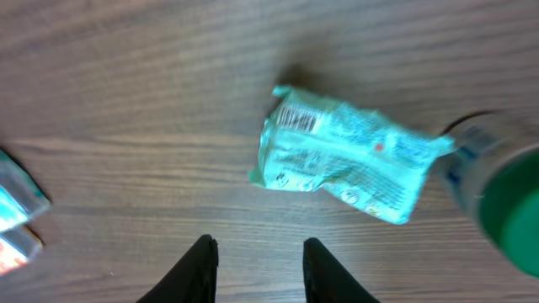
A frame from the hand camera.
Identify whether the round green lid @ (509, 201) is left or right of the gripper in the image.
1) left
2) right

2

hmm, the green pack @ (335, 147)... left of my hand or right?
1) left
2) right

2

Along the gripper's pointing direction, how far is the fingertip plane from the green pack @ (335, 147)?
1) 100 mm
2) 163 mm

1

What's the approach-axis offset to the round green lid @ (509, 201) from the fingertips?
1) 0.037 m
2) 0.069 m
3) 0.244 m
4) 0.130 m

1

